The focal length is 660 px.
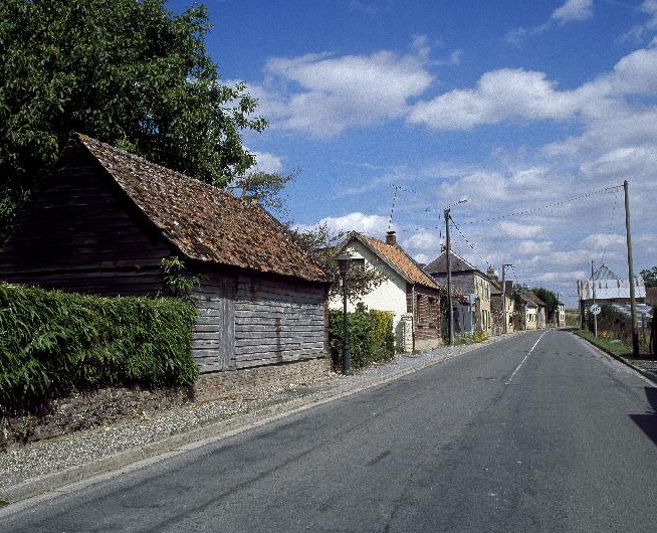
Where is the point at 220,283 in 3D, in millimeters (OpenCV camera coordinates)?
(-2635, 408, 16212)

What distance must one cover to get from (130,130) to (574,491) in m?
20.9

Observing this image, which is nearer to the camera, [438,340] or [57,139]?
[57,139]

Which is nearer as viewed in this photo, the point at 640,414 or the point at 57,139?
the point at 640,414

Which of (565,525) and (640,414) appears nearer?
(565,525)

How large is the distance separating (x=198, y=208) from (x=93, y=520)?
518 inches

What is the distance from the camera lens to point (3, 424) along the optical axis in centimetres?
909

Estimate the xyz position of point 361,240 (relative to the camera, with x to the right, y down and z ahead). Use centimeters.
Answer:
(199, -155, 4037)

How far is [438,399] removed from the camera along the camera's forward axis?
14.3 m

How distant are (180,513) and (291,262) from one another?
1482cm

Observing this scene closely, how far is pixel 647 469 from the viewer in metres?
7.33

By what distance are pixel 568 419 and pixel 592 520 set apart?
5.83 m

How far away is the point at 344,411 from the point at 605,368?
13756 millimetres

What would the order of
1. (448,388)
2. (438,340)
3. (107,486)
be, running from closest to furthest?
(107,486) → (448,388) → (438,340)

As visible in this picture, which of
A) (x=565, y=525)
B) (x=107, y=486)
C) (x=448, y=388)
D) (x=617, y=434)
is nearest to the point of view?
(x=565, y=525)

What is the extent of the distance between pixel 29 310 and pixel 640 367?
64.4 feet

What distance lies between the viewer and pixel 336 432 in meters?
10.4

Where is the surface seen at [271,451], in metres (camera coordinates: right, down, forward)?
(-0.78, 2.53, 9.04)

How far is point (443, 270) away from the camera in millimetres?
74187

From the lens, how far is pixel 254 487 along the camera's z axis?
22.8ft

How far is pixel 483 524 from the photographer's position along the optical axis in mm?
5400

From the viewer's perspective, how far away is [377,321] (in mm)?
27656

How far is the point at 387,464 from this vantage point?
7843 mm
